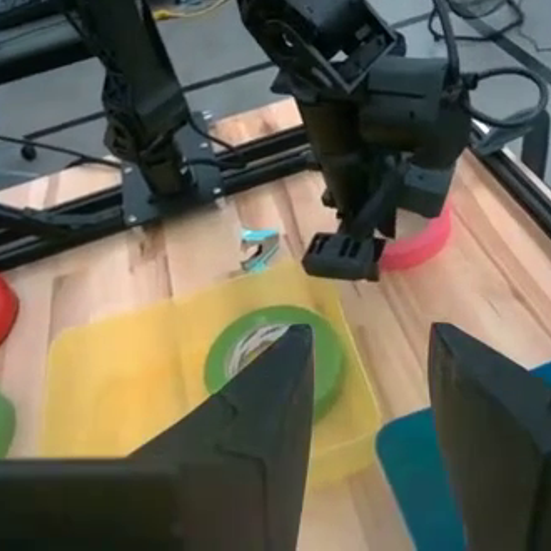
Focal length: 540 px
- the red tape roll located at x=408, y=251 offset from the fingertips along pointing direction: 0.414 m.
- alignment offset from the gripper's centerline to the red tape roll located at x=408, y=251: 0.072 m to the right / 0.132 m down.
